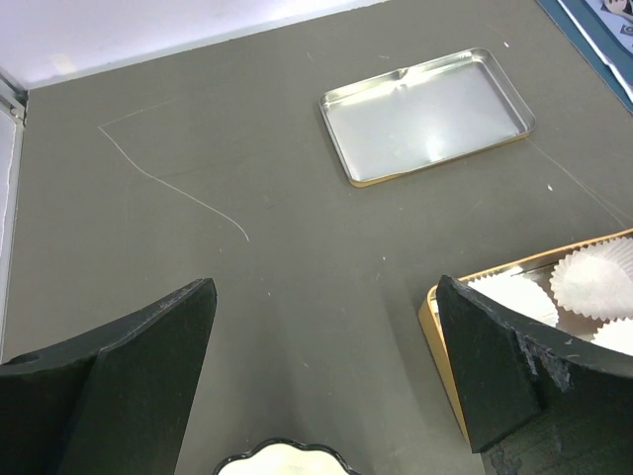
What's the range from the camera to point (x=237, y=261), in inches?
approx. 14.0in

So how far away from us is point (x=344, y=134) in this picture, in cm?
approx. 40.2cm

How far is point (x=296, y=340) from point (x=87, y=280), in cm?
approx. 21.0cm

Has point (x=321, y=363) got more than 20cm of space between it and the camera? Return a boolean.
true

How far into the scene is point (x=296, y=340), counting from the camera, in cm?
approx. 32.1cm

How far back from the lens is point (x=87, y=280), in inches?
approx. 14.3in

